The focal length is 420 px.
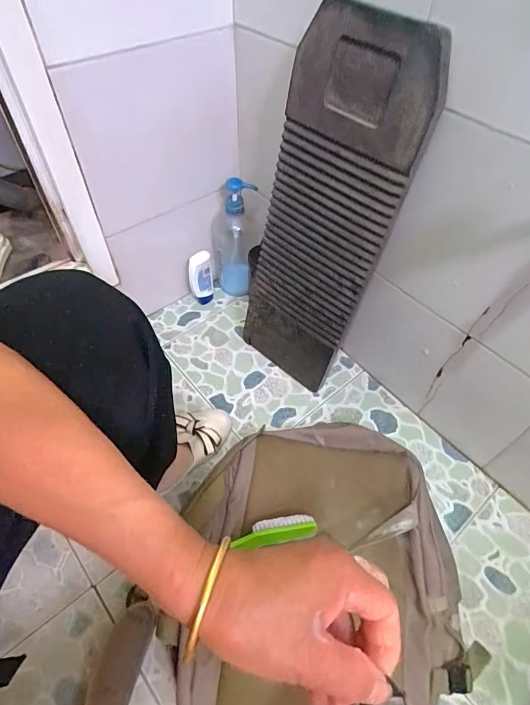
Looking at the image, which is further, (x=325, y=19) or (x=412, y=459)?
(x=412, y=459)

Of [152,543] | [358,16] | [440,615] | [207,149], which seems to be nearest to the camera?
[152,543]

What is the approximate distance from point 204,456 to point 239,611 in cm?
47.8

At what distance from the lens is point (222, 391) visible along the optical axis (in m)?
0.792

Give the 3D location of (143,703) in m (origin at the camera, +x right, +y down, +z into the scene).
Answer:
(-0.153, 0.444, 0.527)

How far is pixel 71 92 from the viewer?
25.67 inches

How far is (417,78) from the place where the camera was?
0.424m

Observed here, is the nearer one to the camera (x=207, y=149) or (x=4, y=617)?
(x=4, y=617)

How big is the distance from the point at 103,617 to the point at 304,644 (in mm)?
507

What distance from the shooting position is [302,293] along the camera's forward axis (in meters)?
0.687

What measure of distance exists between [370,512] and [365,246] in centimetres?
38.8

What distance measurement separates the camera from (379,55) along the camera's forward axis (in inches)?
17.77

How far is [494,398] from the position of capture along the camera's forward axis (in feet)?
1.994

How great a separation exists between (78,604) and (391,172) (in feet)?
2.313

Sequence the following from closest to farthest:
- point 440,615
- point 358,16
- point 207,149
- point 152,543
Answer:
point 152,543
point 358,16
point 440,615
point 207,149

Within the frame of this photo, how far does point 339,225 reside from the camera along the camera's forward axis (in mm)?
579

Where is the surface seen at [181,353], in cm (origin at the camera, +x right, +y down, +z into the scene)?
(-16.8, 0.2, 84.0)

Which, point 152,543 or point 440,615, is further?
point 440,615

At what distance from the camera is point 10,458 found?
0.705 ft

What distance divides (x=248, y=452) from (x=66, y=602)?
32.6 cm

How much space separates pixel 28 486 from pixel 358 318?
645 mm

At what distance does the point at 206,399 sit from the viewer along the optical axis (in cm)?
78.2

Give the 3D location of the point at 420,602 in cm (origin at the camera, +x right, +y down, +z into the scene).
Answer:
(21.0, 33.8, 56.2)
